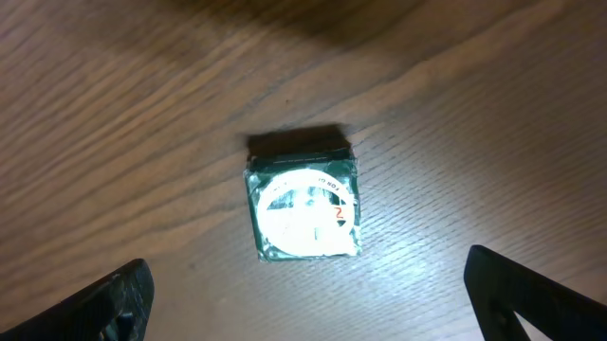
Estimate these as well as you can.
Operator: Estimate the dark green Zam-Buk box's real width, not how big it looks in the image.
Robot: 6.1 cm
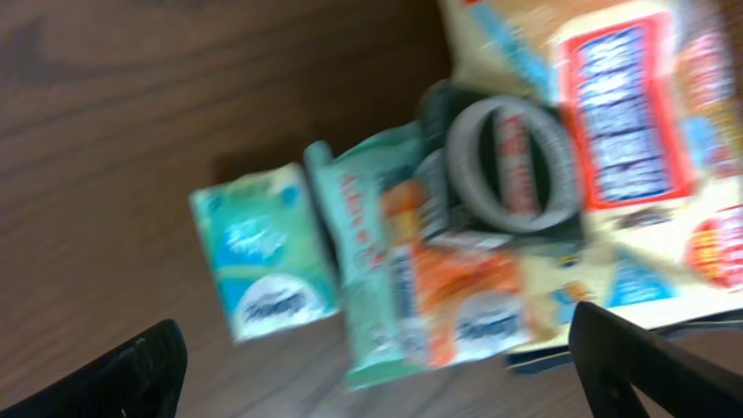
Operator: Estimate the teal packet seen at <257, 222>'s real width, not how big it looks in the image.
Robot: 5.4 cm
